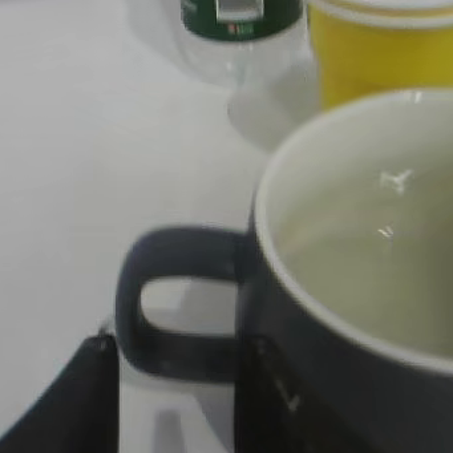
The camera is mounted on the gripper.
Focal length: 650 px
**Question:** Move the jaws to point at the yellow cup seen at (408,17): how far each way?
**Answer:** Go 69 millimetres to the right and 59 millimetres up.

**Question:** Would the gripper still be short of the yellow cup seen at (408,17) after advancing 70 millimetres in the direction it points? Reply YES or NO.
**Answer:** YES

